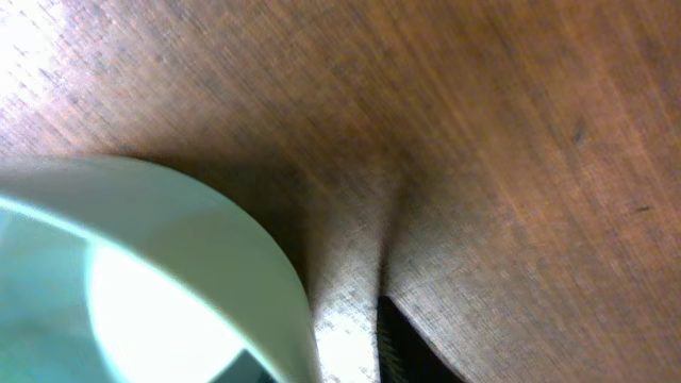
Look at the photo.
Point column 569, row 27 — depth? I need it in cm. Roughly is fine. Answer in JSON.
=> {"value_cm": 7}
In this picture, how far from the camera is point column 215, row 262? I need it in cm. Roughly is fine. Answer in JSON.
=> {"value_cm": 7}
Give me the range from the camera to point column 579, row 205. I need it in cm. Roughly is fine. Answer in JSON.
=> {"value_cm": 9}
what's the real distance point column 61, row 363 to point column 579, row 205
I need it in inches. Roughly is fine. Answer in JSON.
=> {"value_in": 6}
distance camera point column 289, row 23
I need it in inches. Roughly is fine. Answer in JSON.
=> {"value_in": 3}
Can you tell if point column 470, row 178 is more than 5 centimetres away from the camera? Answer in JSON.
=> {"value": true}
